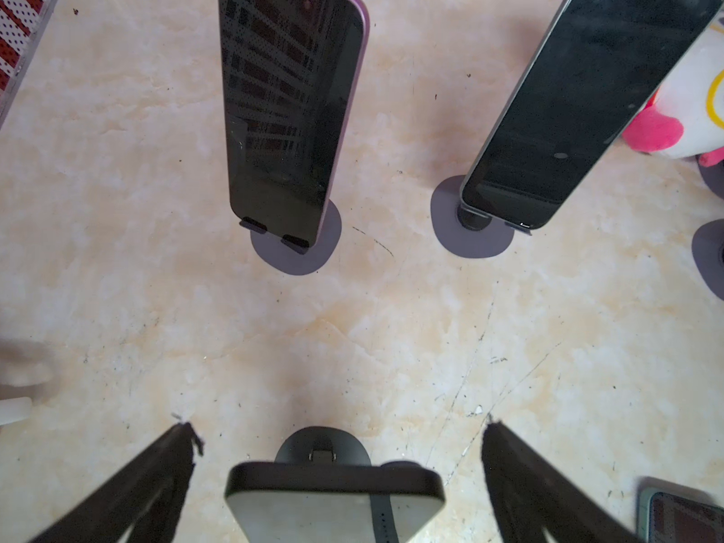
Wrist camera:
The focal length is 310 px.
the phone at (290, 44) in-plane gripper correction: 20 millimeters left; 111 millimeters up
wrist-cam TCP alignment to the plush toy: 320 millimeters right; 77 millimeters up
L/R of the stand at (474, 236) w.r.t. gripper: right
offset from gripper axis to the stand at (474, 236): 138 millimeters right; 21 millimeters down
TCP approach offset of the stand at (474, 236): 219 millimeters
